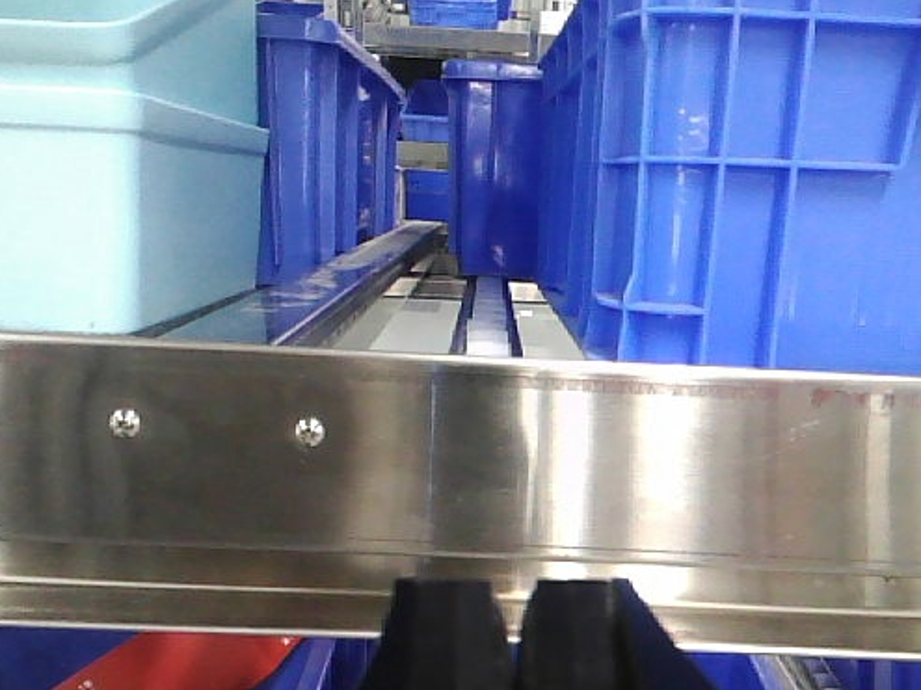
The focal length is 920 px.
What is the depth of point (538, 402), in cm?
28.9
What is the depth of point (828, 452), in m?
0.292
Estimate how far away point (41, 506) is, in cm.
29.2
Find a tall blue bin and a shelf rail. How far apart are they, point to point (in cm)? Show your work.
Tall blue bin: pixel (825, 162), depth ≈ 31.4 cm
Shelf rail: pixel (508, 482), depth ≈ 29.3 cm
Gap in the image plane ≈ 15.1 cm
Depth gap = 31.4 - 29.3 = 2.1 cm
Straight-line distance = √(gap in the image plane² + depth gap²) = √(15.1² + 2.1²) = 15.2 cm
